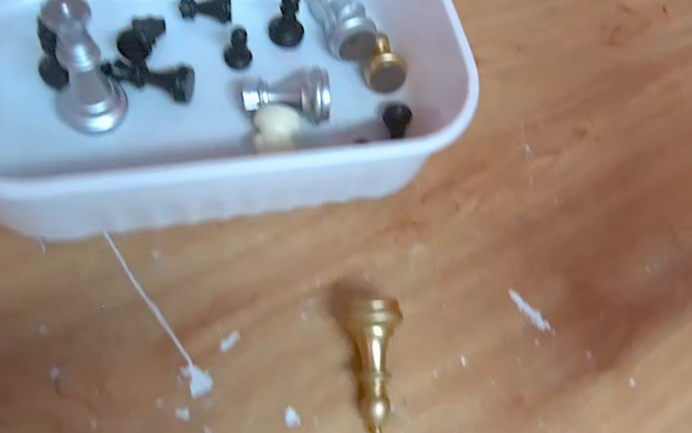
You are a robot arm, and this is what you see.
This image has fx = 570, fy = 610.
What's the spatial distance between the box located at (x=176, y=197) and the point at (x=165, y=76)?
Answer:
8.7 cm
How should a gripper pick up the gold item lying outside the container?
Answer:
Grip gently around its narrow middle
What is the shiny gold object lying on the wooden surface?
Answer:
A chess piece
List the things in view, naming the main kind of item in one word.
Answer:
Chessmen
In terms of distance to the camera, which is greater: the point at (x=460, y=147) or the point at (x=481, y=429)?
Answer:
The point at (x=460, y=147)
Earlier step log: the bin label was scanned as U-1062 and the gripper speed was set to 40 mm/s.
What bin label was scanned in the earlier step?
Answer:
U-1062
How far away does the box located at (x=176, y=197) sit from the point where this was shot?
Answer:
24.6 cm
